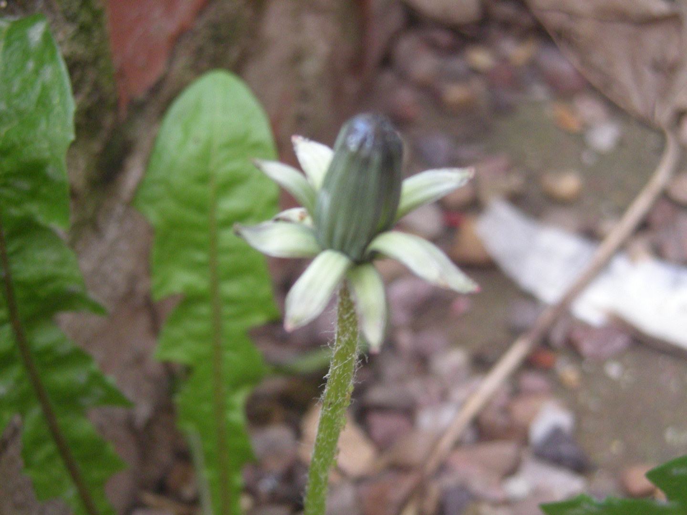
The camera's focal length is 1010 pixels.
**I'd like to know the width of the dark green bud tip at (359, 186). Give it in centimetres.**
0.8 cm

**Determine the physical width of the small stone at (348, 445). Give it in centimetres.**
0.9 cm

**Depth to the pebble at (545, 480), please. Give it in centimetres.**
17.9 cm

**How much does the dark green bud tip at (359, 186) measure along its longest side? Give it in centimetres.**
1.5 cm

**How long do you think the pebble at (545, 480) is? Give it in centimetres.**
1.4 cm

